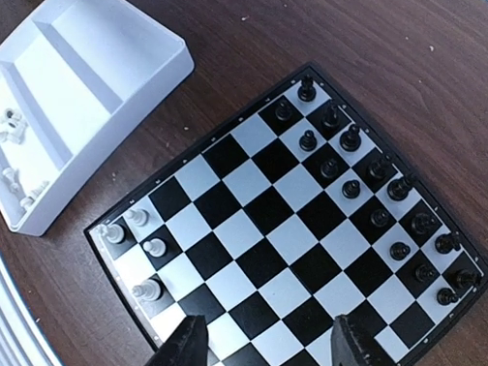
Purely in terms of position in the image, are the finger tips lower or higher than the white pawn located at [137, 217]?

Lower

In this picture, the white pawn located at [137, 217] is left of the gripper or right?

Left

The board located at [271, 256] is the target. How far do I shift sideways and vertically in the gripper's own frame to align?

Right: 0.1 in, down: 3.7 in

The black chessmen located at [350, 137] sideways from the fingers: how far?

Right: 2.8 in

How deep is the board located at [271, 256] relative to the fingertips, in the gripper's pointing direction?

5.7 in

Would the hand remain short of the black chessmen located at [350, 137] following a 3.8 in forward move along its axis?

Yep

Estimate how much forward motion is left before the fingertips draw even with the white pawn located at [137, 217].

6.4 in

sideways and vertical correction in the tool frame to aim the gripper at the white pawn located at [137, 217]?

Left: 4.4 in, down: 2.7 in

